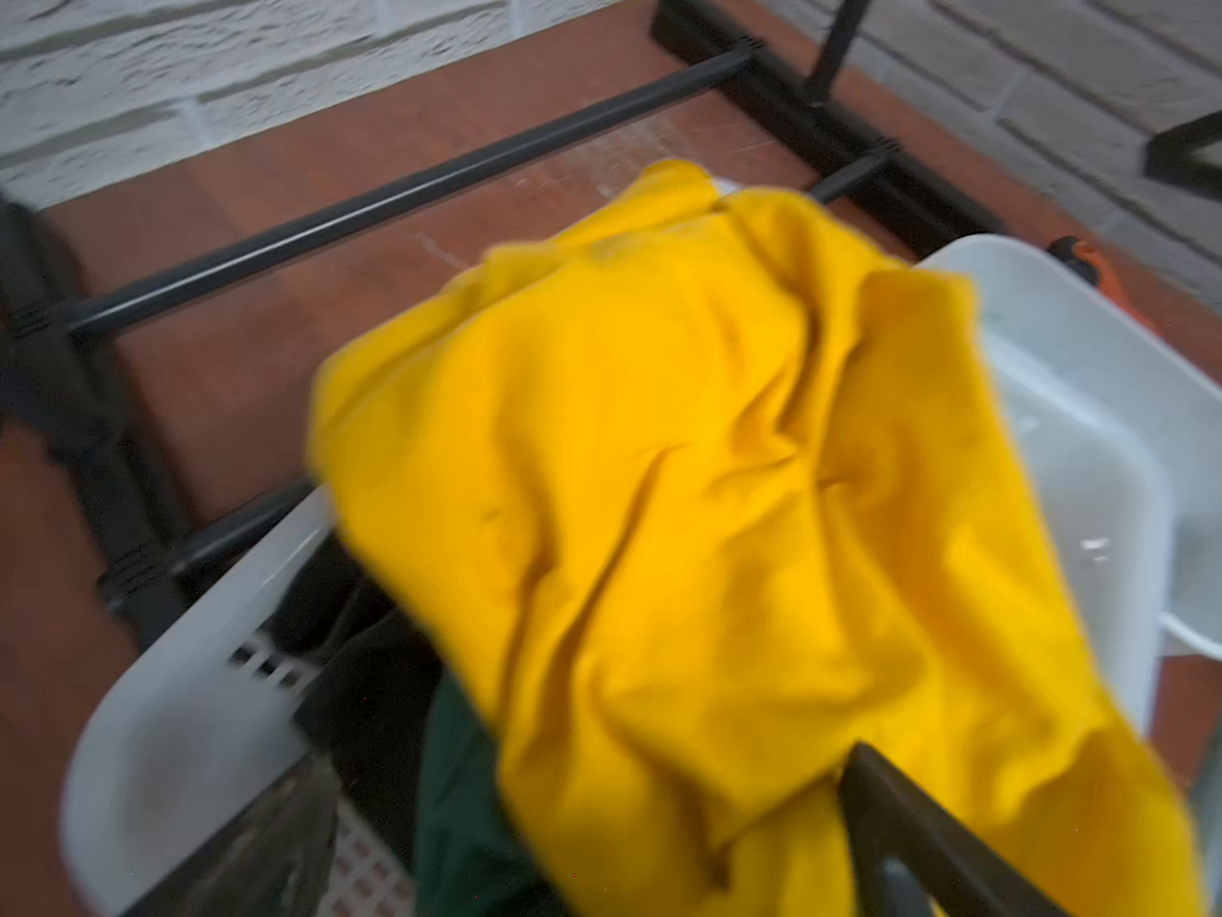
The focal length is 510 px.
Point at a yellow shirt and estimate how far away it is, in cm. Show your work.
Position in the image: (667, 466)
Edge pixels: (485, 720), (1032, 496)
Apparent size = √((1032 − 485)² + (720 − 496)²) = 591 px
Real size ≈ 13.8 cm
Depth = focal length × real size / apparent size = 510 × 13.8 / 591 = 11.9 cm
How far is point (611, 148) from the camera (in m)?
0.445
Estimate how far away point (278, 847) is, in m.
0.075
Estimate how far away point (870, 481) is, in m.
0.137
